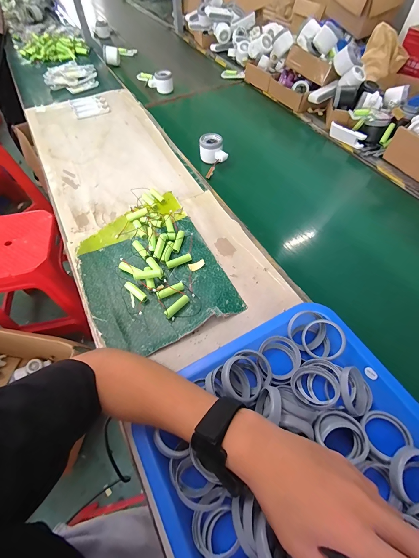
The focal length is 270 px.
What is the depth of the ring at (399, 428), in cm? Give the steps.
Edges: (368, 411), (395, 452)
Real size ~ 6.0 cm
Size in the image = sqrt((395 - 368)**2 + (452 - 411)**2) = 49 px
Depth = focal length * real size / size in the image = 270 * 6.0 / 49 = 33.1 cm
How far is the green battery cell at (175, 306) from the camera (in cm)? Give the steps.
Edges: (165, 316), (188, 296)
Real size ~ 5.1 cm
Size in the image = sqrt((188 - 165)**2 + (316 - 296)**2) = 30 px
Depth = focal length * real size / size in the image = 270 * 5.1 / 30 = 45.9 cm
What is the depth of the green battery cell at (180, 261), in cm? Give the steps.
Edges: (166, 266), (191, 256)
Real size ~ 5.1 cm
Size in the image = sqrt((191 - 166)**2 + (266 - 256)**2) = 27 px
Depth = focal length * real size / size in the image = 270 * 5.1 / 27 = 51.0 cm
